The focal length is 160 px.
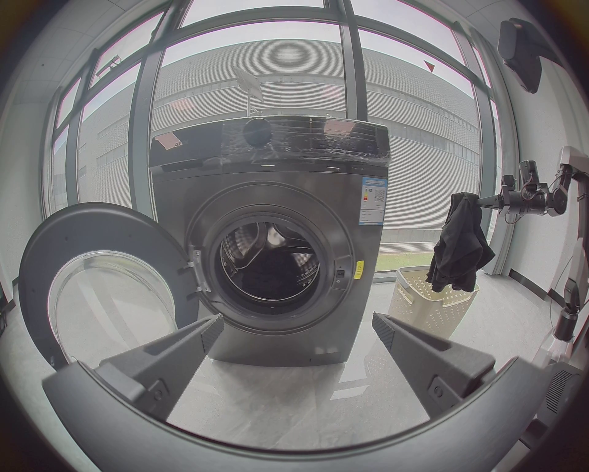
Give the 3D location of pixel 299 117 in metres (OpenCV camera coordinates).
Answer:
(0.012, -0.251, 0.290)

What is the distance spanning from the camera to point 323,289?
1.381 feet

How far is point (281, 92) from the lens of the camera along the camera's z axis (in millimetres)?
772

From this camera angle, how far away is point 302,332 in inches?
18.30

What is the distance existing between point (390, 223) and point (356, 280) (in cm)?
82.6

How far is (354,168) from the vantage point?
0.32m

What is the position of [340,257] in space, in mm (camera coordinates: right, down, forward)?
(116, 53, 394)

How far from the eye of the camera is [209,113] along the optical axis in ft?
2.62

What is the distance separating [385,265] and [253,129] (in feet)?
4.10

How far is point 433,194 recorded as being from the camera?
3.133 feet

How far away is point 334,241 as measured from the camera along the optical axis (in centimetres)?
38.0

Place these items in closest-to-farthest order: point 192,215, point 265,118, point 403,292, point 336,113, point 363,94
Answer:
point 265,118, point 192,215, point 403,292, point 363,94, point 336,113

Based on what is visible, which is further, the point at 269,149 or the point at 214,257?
the point at 214,257

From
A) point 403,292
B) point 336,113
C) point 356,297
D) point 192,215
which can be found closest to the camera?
point 192,215

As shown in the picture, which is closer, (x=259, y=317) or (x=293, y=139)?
(x=293, y=139)

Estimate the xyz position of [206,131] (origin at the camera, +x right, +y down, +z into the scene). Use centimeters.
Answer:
(-19.4, -23.1, 28.7)

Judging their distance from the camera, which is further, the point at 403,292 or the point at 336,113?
the point at 336,113

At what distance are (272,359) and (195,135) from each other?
2.438ft

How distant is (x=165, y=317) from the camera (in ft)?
0.80

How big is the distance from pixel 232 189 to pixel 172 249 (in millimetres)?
196

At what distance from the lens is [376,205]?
34.7cm

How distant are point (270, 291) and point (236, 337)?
20.6cm

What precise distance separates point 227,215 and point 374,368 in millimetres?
796
